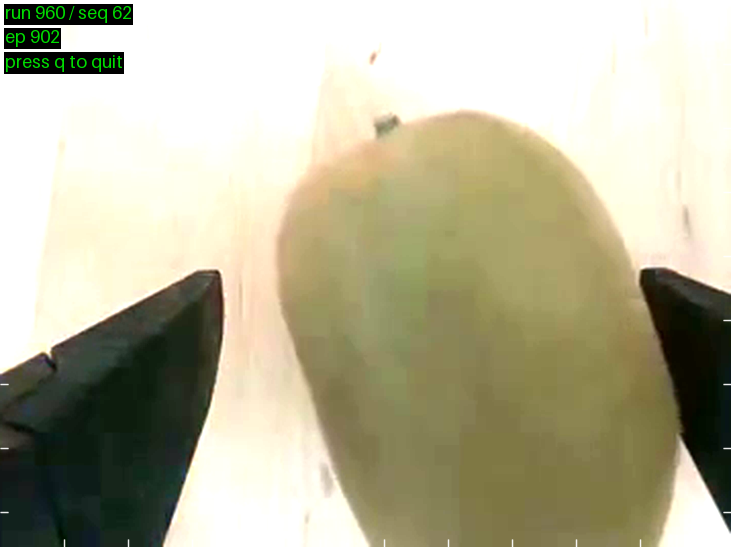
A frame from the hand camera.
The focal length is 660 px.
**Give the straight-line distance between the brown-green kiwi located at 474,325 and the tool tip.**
around 1 inch

